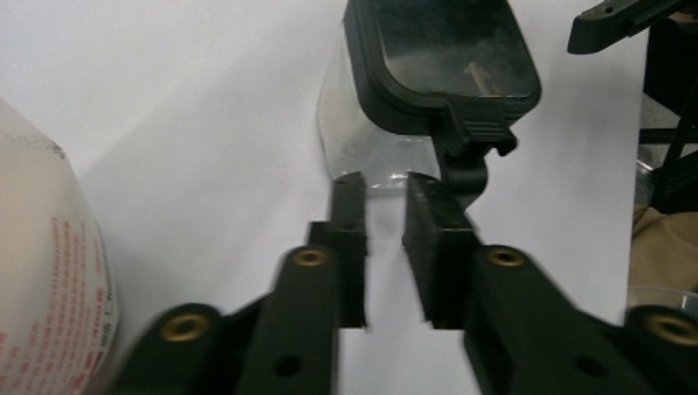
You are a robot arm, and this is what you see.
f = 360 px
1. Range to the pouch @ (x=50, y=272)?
9 cm.
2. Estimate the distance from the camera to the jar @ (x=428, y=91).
13 cm.
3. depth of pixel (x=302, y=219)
19 cm.
